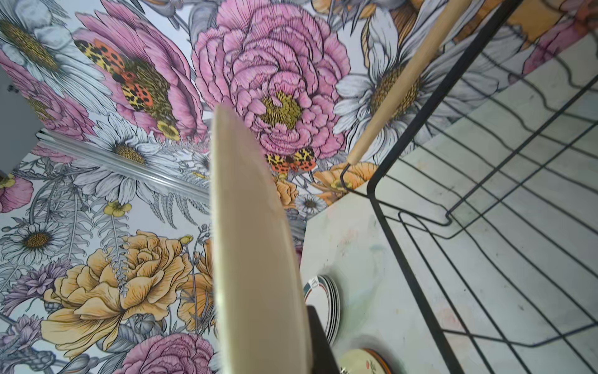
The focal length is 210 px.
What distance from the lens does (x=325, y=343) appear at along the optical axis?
0.217 feet

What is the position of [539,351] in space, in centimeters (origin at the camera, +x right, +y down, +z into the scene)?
(25.4, 14.7, 21.5)

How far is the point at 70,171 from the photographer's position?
2.213 ft

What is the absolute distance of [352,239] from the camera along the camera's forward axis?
1.847 feet

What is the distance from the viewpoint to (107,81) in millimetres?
485

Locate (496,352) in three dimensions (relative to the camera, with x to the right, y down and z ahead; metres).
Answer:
(0.237, 0.166, 0.242)

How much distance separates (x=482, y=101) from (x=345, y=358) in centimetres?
50.3

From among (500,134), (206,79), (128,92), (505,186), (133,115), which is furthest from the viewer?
(133,115)

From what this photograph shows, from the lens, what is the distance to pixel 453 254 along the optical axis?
12.63 inches

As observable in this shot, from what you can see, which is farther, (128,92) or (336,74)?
(128,92)

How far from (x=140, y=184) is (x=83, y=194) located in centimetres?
15.1

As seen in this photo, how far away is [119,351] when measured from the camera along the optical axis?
57.0 centimetres

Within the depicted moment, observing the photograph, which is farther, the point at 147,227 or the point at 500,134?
the point at 147,227

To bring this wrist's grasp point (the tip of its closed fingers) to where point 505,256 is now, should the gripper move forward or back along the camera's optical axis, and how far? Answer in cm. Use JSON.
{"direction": "forward", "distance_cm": 16.9}

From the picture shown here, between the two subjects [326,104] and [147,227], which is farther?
[147,227]

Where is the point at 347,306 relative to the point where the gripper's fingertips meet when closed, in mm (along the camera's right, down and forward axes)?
(130, 188, 398)

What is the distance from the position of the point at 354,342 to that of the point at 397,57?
505mm

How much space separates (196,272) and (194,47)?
617 mm

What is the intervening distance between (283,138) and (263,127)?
0.185 feet

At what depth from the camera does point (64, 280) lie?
57.6cm

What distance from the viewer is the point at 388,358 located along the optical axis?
36.1 centimetres

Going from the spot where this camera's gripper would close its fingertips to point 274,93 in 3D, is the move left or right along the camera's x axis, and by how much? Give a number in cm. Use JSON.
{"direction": "left", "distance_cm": 3.7}

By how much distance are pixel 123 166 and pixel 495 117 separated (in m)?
1.00

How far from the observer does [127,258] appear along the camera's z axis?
25.69 inches

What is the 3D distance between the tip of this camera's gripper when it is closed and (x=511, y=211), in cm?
33.6

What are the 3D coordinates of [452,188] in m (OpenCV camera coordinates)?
(0.272, -0.016, 0.357)

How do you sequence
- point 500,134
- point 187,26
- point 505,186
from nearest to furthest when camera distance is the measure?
point 505,186 < point 500,134 < point 187,26
